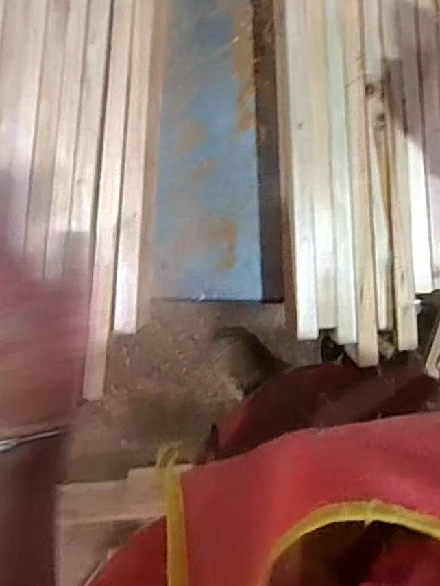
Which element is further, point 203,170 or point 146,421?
point 146,421

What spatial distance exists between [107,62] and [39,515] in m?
0.367

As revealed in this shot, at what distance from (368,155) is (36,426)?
0.353m

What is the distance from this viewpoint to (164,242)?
56.9 centimetres

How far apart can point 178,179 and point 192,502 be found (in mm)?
368

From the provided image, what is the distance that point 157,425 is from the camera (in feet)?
4.532

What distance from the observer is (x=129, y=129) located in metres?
0.486

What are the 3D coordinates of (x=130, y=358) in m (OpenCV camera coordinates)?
(-0.206, 0.140, 1.364)

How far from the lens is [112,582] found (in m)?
0.259

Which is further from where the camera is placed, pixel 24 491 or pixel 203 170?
pixel 203 170

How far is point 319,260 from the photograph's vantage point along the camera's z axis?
496 mm

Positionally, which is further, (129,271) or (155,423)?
(155,423)

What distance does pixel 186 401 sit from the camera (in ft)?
4.482

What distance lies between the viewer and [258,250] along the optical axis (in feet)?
1.881

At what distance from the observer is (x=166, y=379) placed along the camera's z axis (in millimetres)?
1366

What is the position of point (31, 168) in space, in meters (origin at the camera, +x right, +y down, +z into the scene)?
(-0.170, -0.117, 0.494)

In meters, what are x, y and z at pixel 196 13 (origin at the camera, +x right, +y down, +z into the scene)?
(-0.027, -0.312, 0.548)

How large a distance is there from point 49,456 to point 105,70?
1.062 ft

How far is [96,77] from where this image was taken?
48.3cm

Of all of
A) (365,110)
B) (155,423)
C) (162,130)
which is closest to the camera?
(365,110)

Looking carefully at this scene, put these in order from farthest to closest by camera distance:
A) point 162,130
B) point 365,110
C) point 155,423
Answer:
point 155,423 → point 162,130 → point 365,110

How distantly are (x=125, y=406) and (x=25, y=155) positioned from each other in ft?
3.164

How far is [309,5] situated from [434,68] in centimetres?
14.0
